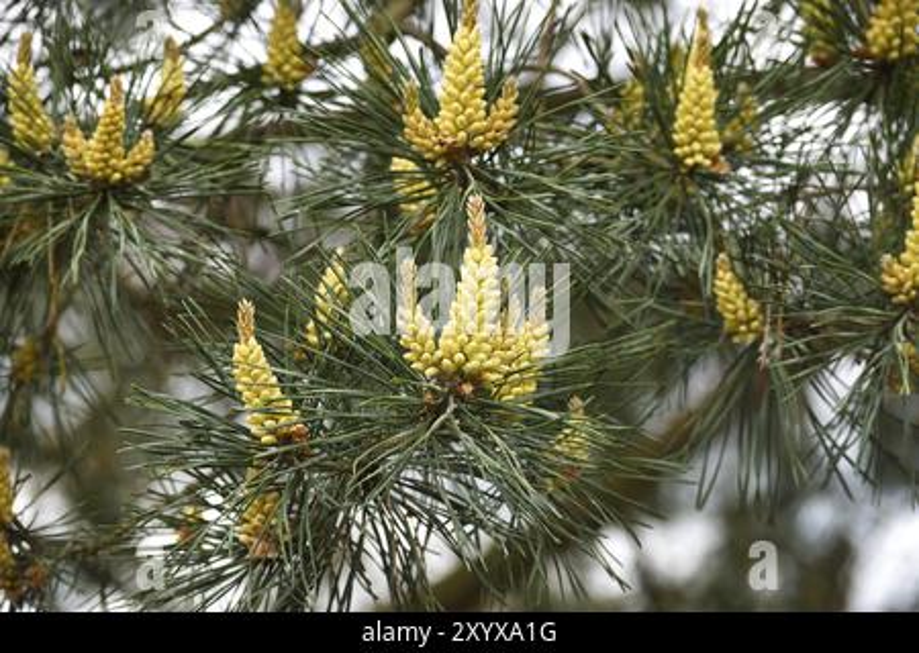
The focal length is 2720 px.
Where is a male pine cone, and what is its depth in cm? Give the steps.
Location: (474, 327)
Edges: (468, 203), (501, 398)
Apparent span = sqrt((501 - 468)^2 + (398 - 203)^2) = 198 px
Actual span ≈ 5.3 cm
Distance = focal length * actual span / apparent span = 2720 * 5.3 / 198 = 72.8 cm
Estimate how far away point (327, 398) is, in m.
0.76
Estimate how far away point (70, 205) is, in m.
0.87
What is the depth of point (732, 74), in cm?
90.4
